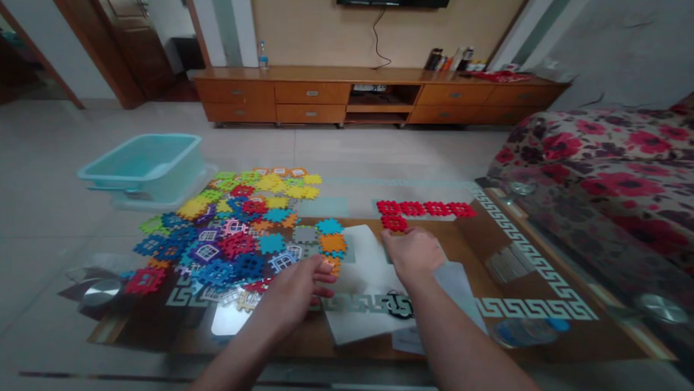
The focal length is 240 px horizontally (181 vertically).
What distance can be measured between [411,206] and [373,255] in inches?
8.75

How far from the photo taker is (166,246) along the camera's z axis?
424 millimetres

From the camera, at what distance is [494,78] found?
1.78 meters

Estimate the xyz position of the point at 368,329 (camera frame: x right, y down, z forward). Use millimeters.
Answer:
(43, 386, 563)

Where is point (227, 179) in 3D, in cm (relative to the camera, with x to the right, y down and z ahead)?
(-33.3, -6.0, 61.7)

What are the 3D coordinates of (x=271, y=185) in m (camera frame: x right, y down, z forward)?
(-0.204, -0.037, 0.613)

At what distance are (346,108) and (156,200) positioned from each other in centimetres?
156.3

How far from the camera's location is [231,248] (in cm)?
44.5

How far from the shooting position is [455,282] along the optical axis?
830mm

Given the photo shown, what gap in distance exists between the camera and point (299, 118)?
67.95 inches

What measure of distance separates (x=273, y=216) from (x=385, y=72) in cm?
195.5

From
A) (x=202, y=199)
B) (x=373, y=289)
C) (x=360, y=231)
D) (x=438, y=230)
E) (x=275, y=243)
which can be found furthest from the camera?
(x=438, y=230)

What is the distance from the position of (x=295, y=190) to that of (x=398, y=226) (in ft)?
0.89

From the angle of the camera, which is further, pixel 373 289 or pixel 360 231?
pixel 360 231

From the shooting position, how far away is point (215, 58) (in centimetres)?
152.7

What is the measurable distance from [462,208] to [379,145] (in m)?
1.27

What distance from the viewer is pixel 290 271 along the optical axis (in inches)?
10.85

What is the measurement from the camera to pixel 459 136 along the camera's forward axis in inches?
79.75

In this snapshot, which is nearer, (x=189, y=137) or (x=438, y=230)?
(x=189, y=137)

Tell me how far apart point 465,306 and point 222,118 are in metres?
1.92

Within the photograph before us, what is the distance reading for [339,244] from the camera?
49.8 cm

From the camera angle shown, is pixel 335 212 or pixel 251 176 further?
pixel 251 176

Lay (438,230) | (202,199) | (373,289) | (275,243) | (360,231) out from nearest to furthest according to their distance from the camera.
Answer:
1. (275,243)
2. (202,199)
3. (373,289)
4. (360,231)
5. (438,230)
